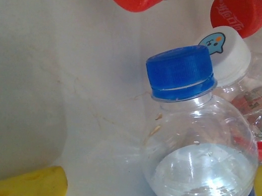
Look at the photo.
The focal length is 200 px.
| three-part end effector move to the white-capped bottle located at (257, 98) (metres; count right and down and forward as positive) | [0.06, -0.02, 0.05] |
